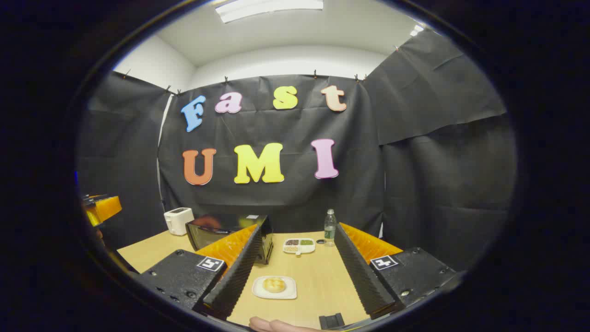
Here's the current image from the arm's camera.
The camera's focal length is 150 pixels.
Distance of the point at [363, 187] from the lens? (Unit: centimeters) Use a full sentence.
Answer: Relative to the camera, the point at [363, 187] sits at a depth of 96.6 centimeters.
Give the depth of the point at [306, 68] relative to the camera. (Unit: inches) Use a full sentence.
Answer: The point at [306, 68] has a depth from the camera of 44.8 inches.
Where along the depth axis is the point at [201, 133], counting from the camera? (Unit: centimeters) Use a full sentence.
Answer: In camera coordinates, the point at [201, 133] has a depth of 95.9 centimeters.
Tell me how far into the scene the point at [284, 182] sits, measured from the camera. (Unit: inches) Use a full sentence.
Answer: From the lens, the point at [284, 182] is about 39.0 inches away.
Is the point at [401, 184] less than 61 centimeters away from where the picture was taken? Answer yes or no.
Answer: no
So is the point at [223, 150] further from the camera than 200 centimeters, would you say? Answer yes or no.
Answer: no
